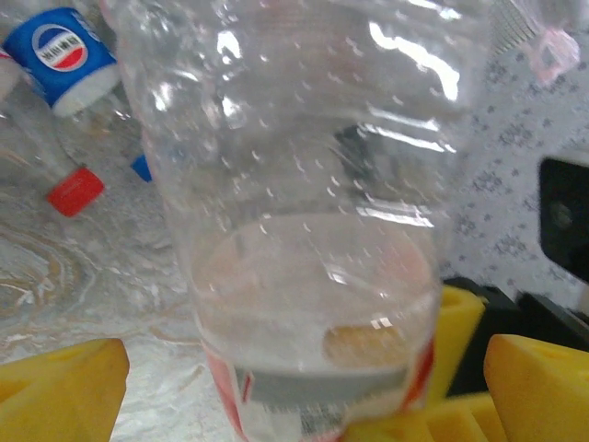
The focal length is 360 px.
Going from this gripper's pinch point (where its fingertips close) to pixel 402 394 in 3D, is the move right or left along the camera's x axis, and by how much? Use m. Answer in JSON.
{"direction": "right", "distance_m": 0.029}

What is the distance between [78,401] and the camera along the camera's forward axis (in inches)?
2.95

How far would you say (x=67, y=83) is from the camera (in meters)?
0.221

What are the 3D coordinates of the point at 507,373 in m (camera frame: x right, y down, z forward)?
(0.049, 0.035, 0.083)

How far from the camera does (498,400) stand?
89mm

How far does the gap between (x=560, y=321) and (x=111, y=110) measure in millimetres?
316

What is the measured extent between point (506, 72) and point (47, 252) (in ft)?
2.199

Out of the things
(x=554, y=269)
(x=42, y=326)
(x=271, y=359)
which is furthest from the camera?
(x=554, y=269)

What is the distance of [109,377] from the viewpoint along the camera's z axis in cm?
8.6

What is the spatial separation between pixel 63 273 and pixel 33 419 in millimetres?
199

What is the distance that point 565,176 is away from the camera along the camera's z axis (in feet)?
0.418

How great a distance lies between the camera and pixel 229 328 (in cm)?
8.9

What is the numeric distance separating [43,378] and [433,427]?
0.318 ft

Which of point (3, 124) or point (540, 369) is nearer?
point (540, 369)

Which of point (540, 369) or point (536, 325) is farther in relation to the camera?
point (536, 325)

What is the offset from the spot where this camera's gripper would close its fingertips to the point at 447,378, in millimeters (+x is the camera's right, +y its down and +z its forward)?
(59, 29, 52)

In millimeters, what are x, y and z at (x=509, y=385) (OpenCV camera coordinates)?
(49, 38, 83)

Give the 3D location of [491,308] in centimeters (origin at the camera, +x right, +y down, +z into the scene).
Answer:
(7.5, 3.4, 13.9)

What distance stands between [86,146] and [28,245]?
83 mm

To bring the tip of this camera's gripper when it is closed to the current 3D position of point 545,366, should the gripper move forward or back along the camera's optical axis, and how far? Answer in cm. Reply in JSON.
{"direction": "back", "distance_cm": 2.1}

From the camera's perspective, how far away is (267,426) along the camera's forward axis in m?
0.097

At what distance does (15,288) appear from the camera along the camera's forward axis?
21.2 cm

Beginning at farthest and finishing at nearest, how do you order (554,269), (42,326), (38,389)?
1. (554,269)
2. (42,326)
3. (38,389)

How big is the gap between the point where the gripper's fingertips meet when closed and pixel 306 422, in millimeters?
22

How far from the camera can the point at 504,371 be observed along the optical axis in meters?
0.085
